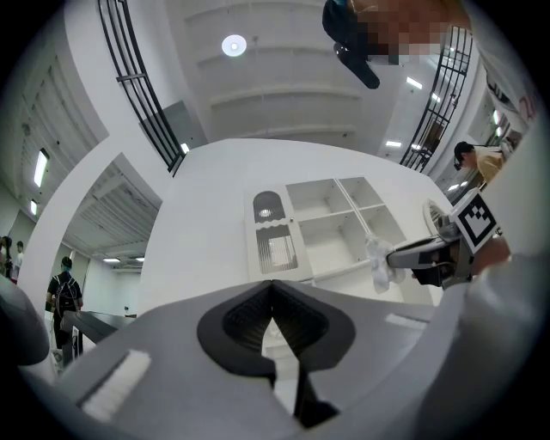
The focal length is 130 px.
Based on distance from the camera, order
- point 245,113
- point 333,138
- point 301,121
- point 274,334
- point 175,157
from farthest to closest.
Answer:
point 333,138, point 301,121, point 245,113, point 175,157, point 274,334

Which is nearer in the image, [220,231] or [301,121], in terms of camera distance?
[220,231]

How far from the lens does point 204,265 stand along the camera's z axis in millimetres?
870

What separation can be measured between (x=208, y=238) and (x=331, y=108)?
583.5 cm

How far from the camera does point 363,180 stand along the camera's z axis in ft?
3.15

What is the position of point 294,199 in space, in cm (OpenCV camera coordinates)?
(17.0, -15.3, 107.1)

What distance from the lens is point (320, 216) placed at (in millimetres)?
758

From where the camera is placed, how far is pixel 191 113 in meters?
2.52

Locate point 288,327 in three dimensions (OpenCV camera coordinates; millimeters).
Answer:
(11, 85, 83)

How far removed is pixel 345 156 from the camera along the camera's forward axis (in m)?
1.56

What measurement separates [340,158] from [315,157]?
1.156 ft

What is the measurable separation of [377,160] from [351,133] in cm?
454.8

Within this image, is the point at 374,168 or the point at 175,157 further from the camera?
the point at 175,157

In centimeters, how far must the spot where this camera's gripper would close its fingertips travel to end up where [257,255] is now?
55.1

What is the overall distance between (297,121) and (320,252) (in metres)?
5.21

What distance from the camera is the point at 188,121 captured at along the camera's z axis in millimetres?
2669

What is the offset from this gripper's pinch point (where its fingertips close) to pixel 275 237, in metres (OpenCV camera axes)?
(0.000, 0.052, 0.578)

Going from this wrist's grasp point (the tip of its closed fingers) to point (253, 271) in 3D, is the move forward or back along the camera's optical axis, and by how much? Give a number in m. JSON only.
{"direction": "forward", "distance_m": 0.481}

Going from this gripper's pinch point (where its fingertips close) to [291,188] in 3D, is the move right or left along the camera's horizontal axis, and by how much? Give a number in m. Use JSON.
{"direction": "right", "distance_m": 0.126}

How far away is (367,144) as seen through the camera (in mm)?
4811

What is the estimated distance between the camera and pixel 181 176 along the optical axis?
1608 millimetres

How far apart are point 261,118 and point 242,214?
4643 mm

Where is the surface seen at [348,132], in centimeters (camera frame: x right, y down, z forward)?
(321.9, -369.6, 456.4)

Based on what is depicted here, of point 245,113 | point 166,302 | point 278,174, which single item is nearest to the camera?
point 166,302

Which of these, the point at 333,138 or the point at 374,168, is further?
the point at 333,138

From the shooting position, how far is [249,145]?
6.170 ft

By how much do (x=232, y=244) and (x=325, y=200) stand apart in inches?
34.58
